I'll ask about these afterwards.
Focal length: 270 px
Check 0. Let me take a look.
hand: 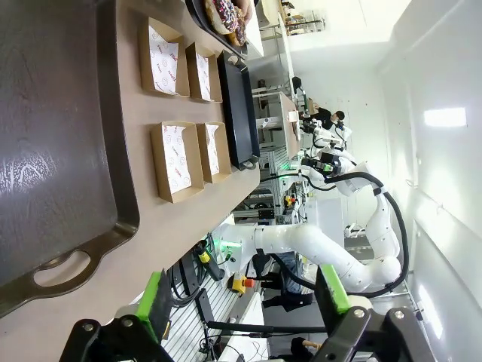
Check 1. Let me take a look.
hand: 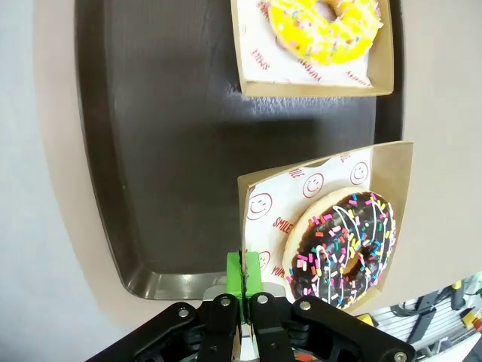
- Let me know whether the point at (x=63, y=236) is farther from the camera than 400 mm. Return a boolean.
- false
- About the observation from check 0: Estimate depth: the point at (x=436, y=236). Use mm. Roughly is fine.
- By my estimate, the point at (x=436, y=236) is 2765 mm from the camera.
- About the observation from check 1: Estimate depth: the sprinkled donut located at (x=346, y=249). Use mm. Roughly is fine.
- The camera is separated from the sprinkled donut located at (x=346, y=249) by 153 mm.
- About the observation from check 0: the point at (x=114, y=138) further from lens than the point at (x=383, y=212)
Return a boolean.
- false
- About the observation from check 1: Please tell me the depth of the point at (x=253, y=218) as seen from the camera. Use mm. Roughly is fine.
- The point at (x=253, y=218) appears at a camera distance of 143 mm.
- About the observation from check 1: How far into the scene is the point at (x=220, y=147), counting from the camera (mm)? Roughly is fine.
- The estimated depth of the point at (x=220, y=147) from the camera is 241 mm.
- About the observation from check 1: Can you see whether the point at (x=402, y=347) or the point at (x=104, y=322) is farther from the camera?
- Seen from the camera, of the point at (x=402, y=347) and the point at (x=104, y=322) the further one is the point at (x=104, y=322).
